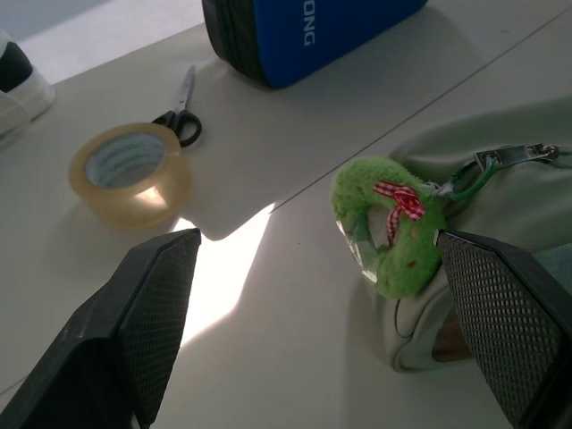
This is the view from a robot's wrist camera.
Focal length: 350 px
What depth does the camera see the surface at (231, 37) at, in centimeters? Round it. I'd say 40 cm.
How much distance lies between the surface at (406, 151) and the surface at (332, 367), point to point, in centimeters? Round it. 16 cm
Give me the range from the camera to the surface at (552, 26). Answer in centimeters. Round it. Maybe 49 cm.
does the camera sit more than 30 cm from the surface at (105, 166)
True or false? True.
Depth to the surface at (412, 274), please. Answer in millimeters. Around 156 mm.
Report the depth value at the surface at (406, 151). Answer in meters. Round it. Roughly 0.18 m from the viewpoint.
